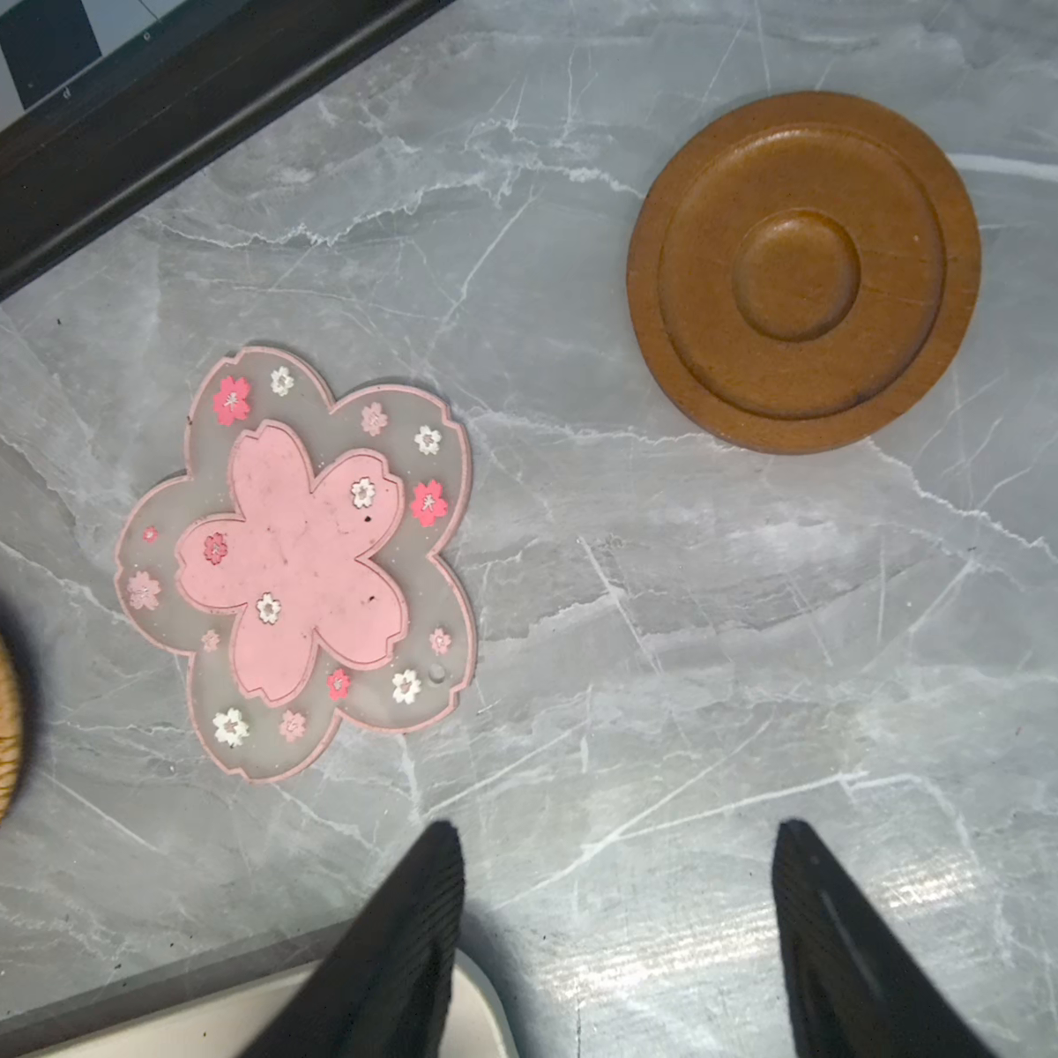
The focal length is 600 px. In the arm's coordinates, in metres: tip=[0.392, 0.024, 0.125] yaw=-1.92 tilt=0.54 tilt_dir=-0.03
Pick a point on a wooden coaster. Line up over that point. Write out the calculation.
Wooden coaster: at (804, 266)
Spot straight below the gripper: (669, 682)
Error right in the picture: about 0.046 m
Error up in the picture: about 0.131 m
Picture right, in the arm's axes = (cos(yaw), sin(yaw)) = (cos(-1.92), sin(-1.92)) = (-0.342, -0.940)
Picture up, in the arm's axes = (-sin(yaw), cos(yaw)) = (0.940, -0.342)
Move = error right * picture right + error up * picture up = 0.046 * (-0.342, -0.940) + 0.131 * (0.940, -0.342) = (0.107, -0.088) m
New position = tip + move = (0.392, 0.024) + (0.107, -0.088) = (0.499, -0.064) m
Length of the move = sqrt(0.107^2 + (-0.088)^2) = 0.139 m
Already lined up (within 0.02 m)? 0.139 >= 0.02, so no
